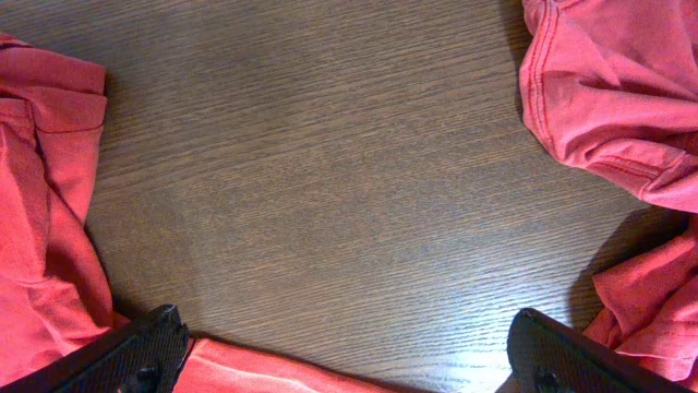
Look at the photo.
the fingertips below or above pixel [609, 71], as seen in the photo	below
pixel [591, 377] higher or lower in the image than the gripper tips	lower
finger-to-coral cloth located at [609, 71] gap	20 cm
